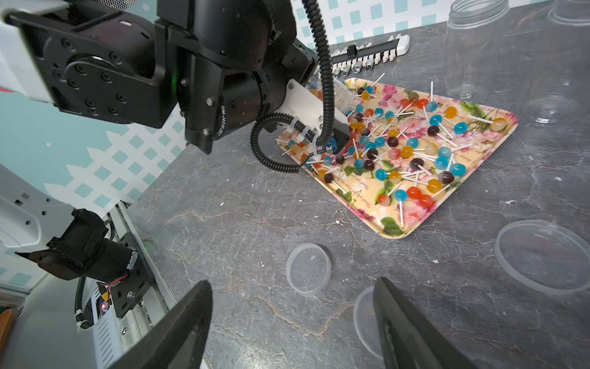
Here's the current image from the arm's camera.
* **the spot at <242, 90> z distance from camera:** 17.6 cm.
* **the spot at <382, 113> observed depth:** 35.4 cm.
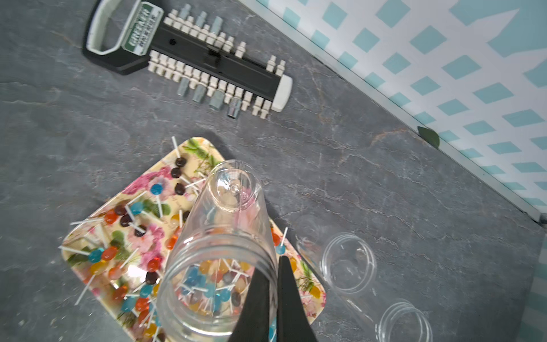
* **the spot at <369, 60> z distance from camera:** 32.4 cm.
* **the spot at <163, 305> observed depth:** 8.6 cm.
